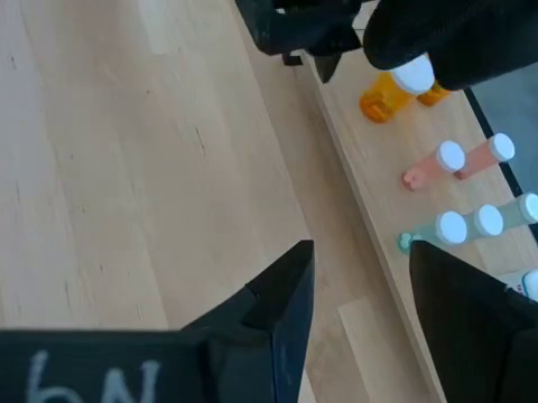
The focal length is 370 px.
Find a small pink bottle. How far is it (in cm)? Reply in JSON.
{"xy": [444, 161], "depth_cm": 30.8}
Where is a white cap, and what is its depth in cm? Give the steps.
Position in the image: (501, 146)
Endpoints: (495, 134), (508, 159)
Size in the image = √((508 − 495)² + (159 − 134)²) = 28 px
True size ≈ 2.6 cm
Depth = focal length × true size / size in the image = 370 × 2.6 / 28 = 34.4 cm
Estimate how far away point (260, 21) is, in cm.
15.1
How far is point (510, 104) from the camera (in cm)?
198.7
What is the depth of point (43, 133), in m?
0.29
